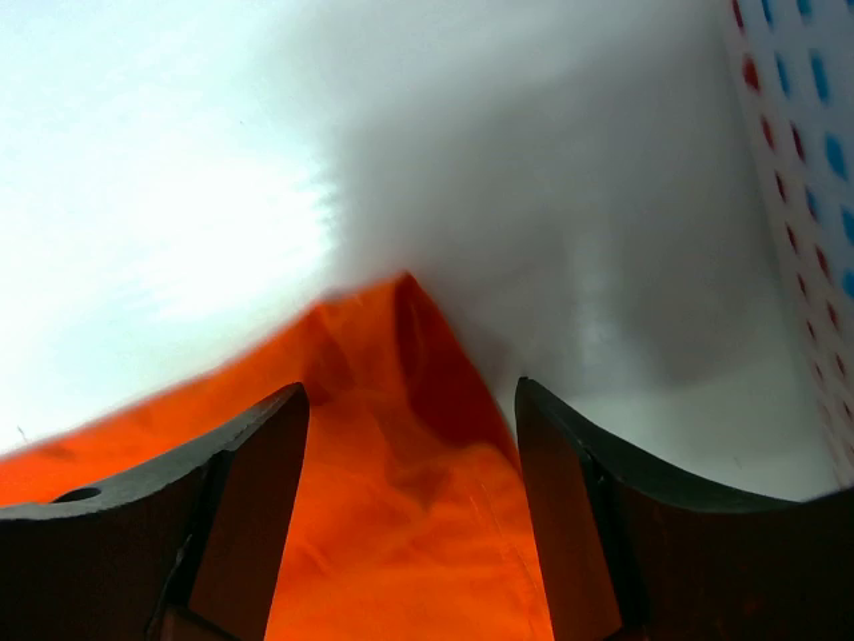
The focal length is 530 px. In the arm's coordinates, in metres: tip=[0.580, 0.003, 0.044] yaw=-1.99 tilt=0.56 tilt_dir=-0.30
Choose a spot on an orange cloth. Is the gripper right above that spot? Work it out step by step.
Orange cloth: at (410, 546)
Spot straight below the gripper: (412, 388)
Error right in the image ≈ -0.003 m
Error up in the image ≈ -0.062 m
Image right, in the arm's axes = (cos(yaw), sin(yaw)) = (cos(-1.99), sin(-1.99)) = (-0.407, -0.913)
Image up, in the arm's axes = (-sin(yaw), cos(yaw)) = (0.913, -0.407)
Move = error right × image right + error up × image up = -0.003 × (-0.407, -0.913) + (-0.062) × (0.913, -0.407) = (-0.055, 0.028) m
Target = tip + move = (0.580, 0.003) + (-0.055, 0.028) = (0.525, 0.031) m
Distance to move = √((-0.055)² + 0.028²) = 0.062 m
Lined up (within 0.02 m)? 0.062 ≥ 0.02, so no
